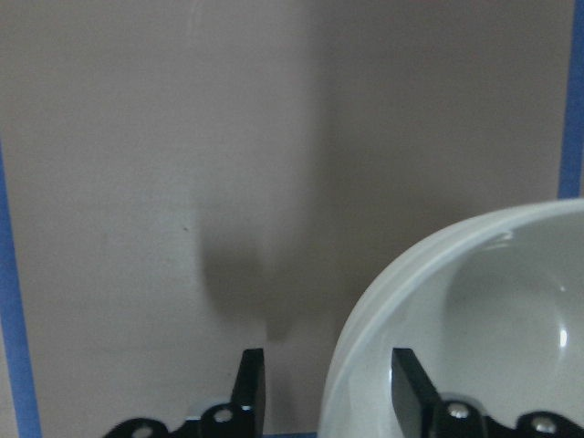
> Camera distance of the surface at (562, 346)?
0.198 m
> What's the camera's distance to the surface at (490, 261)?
0.196 m
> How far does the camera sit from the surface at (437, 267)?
0.192 m
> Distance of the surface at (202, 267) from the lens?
0.180 m
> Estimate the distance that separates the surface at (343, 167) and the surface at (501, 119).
0.070 m
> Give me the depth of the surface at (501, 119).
0.178 m
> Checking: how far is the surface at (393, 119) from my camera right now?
0.175 m
